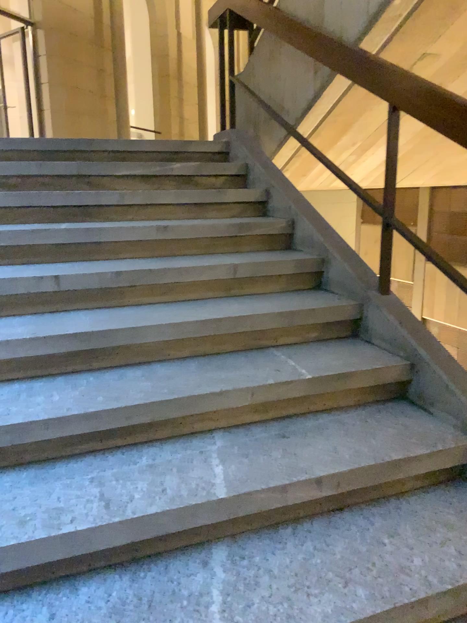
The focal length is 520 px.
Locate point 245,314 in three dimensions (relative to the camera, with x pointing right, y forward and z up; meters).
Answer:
(0.05, 1.98, -0.04)

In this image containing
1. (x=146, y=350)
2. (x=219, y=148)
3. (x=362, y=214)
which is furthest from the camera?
(x=219, y=148)

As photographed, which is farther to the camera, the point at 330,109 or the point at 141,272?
the point at 330,109

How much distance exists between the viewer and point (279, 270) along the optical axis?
7.58 ft

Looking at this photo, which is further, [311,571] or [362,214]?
[362,214]

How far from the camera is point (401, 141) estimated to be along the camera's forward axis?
350 centimetres

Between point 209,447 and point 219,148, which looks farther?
point 219,148

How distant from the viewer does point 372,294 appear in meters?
2.09

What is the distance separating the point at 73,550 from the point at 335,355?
1.12 m

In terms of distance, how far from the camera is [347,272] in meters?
2.23

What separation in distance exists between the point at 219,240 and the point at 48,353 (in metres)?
1.09

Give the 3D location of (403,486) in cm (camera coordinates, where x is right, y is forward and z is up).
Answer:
(52, 158, -56)

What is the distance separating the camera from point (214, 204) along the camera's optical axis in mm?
2869

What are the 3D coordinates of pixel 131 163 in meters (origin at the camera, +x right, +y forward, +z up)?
(-0.58, 2.97, 0.81)

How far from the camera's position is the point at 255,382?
1688mm

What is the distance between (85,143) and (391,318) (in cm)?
201

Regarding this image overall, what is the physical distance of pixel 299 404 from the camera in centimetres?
174

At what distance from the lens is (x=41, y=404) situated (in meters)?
1.51

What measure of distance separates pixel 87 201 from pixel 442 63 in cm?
194

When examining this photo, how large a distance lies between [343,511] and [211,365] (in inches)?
25.7

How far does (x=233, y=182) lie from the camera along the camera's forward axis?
3.01 metres

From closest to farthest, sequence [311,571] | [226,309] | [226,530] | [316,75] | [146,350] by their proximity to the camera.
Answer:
1. [311,571]
2. [226,530]
3. [146,350]
4. [226,309]
5. [316,75]

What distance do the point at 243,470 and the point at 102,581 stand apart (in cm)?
44
